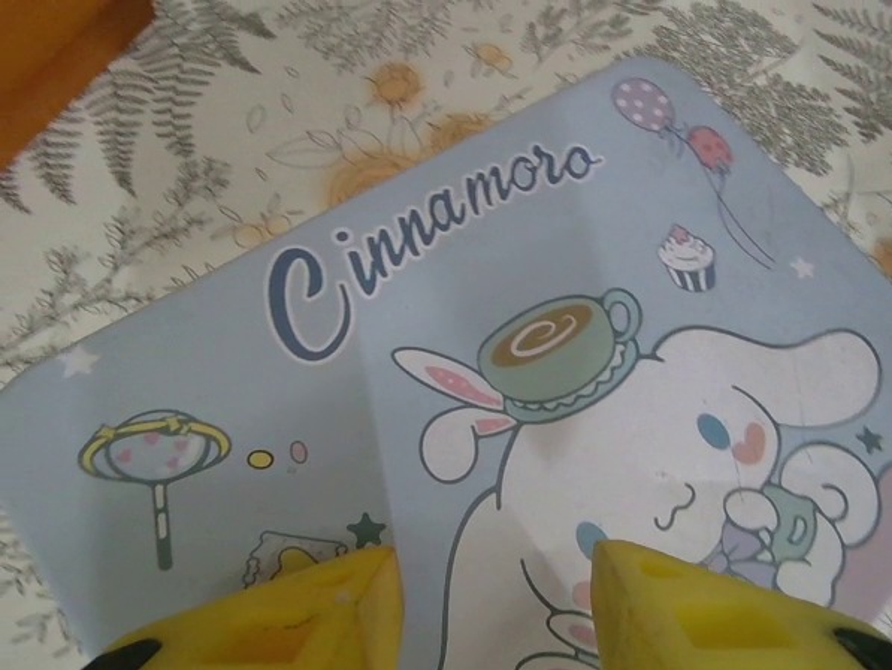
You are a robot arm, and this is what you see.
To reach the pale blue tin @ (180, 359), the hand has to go left.
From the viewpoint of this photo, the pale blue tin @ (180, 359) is 11.0 cm away.
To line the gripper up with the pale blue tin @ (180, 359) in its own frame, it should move 6.0 cm left and 2.4 cm up.
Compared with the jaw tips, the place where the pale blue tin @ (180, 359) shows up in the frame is higher.
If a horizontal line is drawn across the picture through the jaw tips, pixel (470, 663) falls below it.
